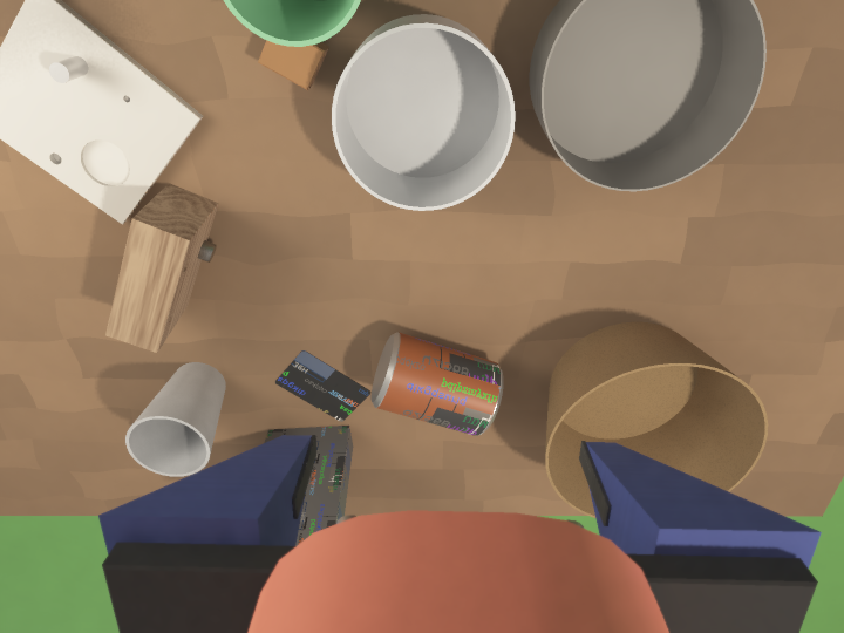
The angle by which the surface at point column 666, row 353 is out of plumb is 12 degrees.
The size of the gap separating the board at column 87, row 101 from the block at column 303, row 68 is 7.0cm.
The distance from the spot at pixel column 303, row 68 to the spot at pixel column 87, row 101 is 17.5cm.
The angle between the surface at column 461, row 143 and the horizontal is 0 degrees.
